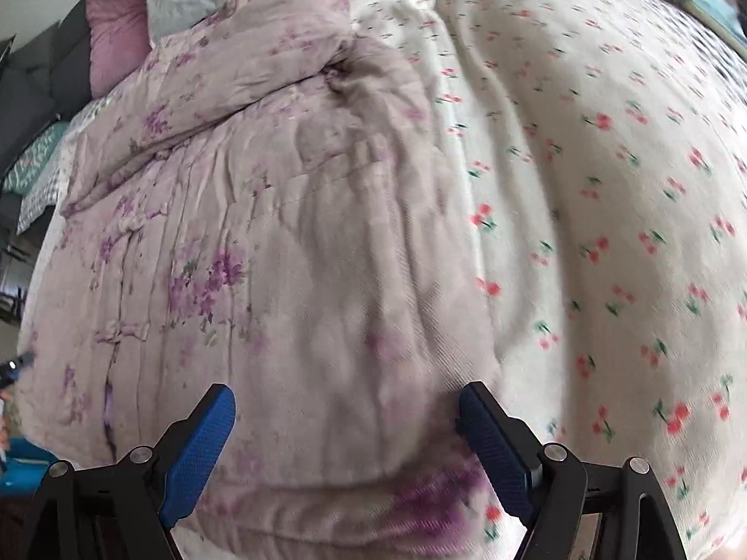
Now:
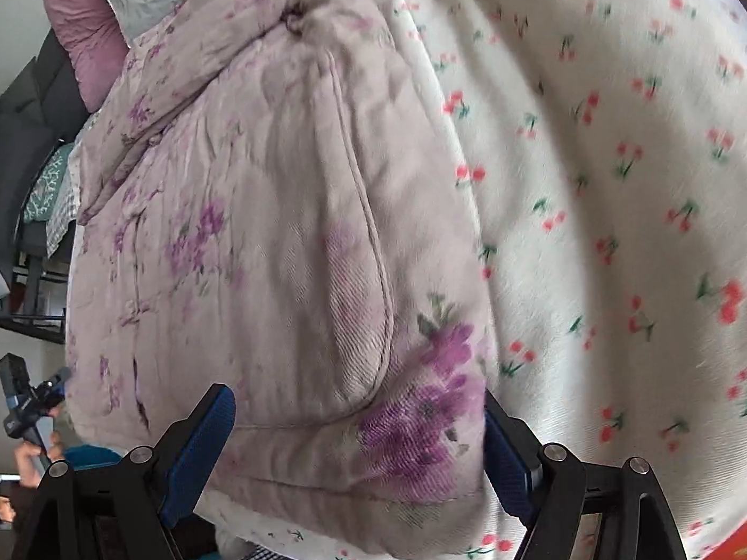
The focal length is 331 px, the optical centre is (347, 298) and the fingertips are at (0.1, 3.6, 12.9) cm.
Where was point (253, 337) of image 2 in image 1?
[271, 405]
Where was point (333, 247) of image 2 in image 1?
[384, 350]
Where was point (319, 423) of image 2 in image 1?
[342, 489]
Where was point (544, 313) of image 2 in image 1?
[529, 413]
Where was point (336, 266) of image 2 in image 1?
[387, 368]
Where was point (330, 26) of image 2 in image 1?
[383, 105]
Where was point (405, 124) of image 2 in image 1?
[452, 241]
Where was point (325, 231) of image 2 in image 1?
[375, 332]
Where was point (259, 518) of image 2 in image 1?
out of view
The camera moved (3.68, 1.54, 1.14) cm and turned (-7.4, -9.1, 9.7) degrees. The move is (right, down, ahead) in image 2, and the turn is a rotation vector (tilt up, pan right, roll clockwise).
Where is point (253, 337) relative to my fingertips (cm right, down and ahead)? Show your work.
In image 1: (271, 405)
Lens distortion: small
With the camera's turn undone = (271, 405) rotated by (7.4, 9.1, -9.7) degrees = (341, 364)
Shift in x = 341 - 253 = 88 px
Pixels from centre = 341 - 347 = -6 px
Depth = (focal length * move right - pixels from centre * move ahead) / shift = (331 * 3.68 - (-6) * 1.14) / 88 = (1218.08 - (-6.84)) / 88 = 1224.92 / 88 = 13.9 cm
Right of the camera = (x - centre x) * depth / focal length = (253 - 347) * 13.9 / 331 = -3.9 cm
Down from the camera = (y - centre y) * depth / focal length = (337 - 298) * 13.9 / 331 = 1.6 cm
From the fingertips = (right, down, depth) - fingertips = (-3.9, 1.6, 13.9) - (0.1, 3.6, 12.9) = (-4.0, -2.0, 1.0) cm
Would closing now pinch that exact spot? no
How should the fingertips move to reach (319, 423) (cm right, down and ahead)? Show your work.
In image 1: (342, 489)
Lens distortion: large, but it has little effect on this depth
With the camera's turn undone = (342, 489) rotated by (7.4, 9.1, -9.7) degrees = (421, 432)
Shift in x = 421 - 319 = 102 px
Pixels from centre = 421 - 347 = 74 px
Depth = (focal length * move right - pixels from centre * move ahead) / shift = (331 * 3.68 - 74 * 1.14) / 102 = (1218.08 - 84.36) / 102 = 1133.72 / 102 = 11.1 cm
Right of the camera ≈ -1.0 cm
Down from the camera ≈ 4.5 cm
From the fingertips = (right, down, depth) - fingertips = (-1.0, 4.5, 11.1) - (0.1, 3.6, 12.9) = (-1.1, 0.9, -1.8) cm
Would closing now pinch that exact spot? yes
